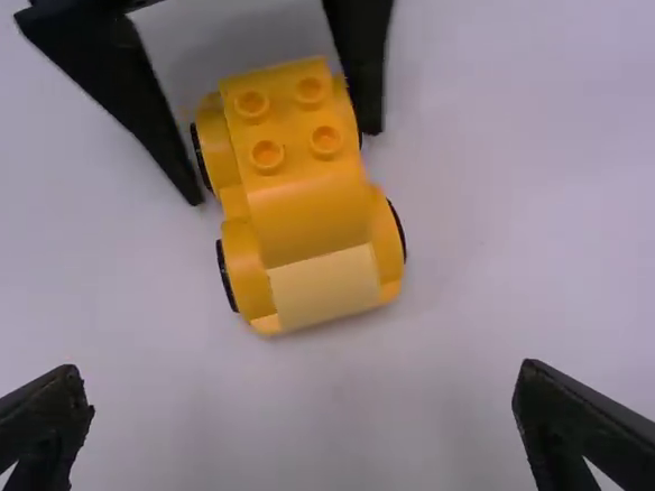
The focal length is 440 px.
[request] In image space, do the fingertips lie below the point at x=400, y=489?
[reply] no
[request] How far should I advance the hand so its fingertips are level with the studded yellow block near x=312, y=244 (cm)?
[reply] approximately 3.8 cm
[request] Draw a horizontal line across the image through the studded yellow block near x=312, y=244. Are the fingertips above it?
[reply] no
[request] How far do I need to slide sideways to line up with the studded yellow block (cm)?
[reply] right: 0.3 cm
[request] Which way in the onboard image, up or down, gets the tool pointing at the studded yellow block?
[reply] up
